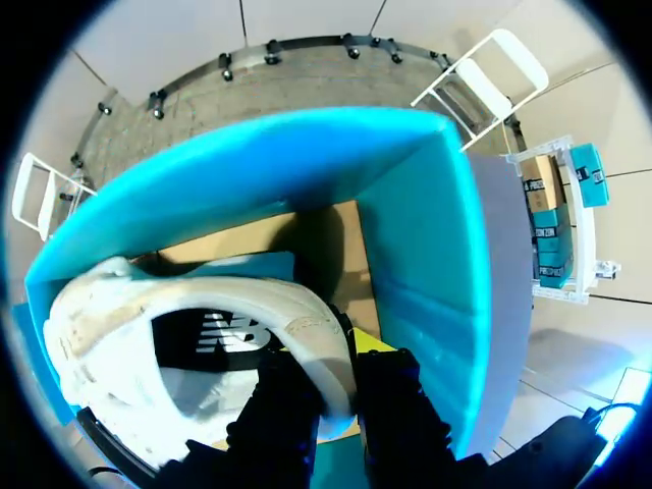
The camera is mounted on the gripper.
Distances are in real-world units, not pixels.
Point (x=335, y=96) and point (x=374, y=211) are 46.3 in apart.
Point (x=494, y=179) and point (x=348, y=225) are 9.7 in apart.
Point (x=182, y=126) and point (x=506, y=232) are 57.0 in apart.
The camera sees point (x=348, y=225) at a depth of 7.9 in.
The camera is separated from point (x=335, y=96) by 38.7 in.
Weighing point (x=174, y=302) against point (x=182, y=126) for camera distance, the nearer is point (x=174, y=302).
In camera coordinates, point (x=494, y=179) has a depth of 9.8 in.
